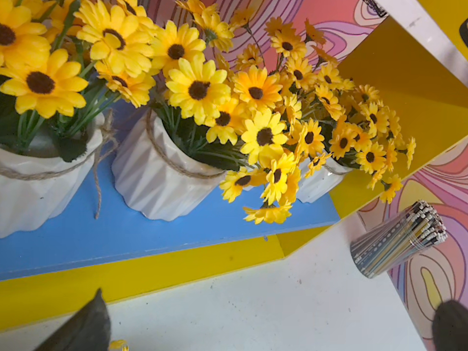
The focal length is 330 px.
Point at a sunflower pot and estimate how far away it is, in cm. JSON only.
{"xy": [164, 183], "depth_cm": 26.7}
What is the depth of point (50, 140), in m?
0.207
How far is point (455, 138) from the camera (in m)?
0.414
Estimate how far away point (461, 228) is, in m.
0.761
